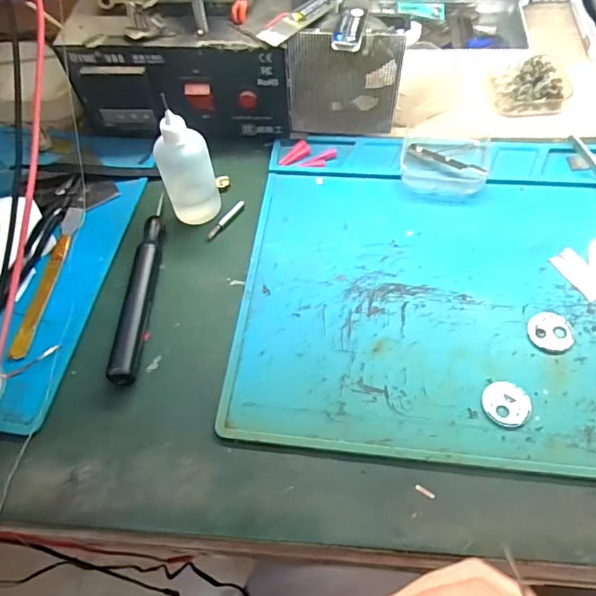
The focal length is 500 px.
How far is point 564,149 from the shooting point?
14.81 inches

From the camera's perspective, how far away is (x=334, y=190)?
369 mm

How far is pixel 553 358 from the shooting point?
0.292m

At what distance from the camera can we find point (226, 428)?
28.1 cm

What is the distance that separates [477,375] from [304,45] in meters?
0.245

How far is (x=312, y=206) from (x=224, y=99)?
103 millimetres

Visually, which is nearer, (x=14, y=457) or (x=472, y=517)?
(x=472, y=517)

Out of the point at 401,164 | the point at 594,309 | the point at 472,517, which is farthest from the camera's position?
the point at 401,164

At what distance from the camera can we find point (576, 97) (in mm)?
417

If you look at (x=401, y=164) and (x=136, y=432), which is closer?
(x=136, y=432)

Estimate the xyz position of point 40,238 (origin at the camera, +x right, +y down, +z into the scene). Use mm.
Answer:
(-182, -42, 350)

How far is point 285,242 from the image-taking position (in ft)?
1.134

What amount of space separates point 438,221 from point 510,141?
9.7cm

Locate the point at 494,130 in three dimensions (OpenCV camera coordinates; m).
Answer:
(0.160, -0.136, 0.403)

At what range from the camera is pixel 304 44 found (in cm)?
33.8

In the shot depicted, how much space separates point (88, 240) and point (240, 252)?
0.106 metres

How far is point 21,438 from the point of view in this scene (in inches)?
11.15

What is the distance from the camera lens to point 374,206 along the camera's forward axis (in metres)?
0.361

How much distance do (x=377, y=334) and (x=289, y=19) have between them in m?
0.219

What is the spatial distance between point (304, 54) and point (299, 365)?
0.703 feet

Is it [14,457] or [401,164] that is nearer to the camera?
[14,457]

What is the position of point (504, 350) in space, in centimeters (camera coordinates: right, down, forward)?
(12.3, 3.1, 29.6)

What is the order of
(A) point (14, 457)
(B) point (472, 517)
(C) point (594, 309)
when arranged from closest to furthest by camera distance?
(B) point (472, 517), (A) point (14, 457), (C) point (594, 309)
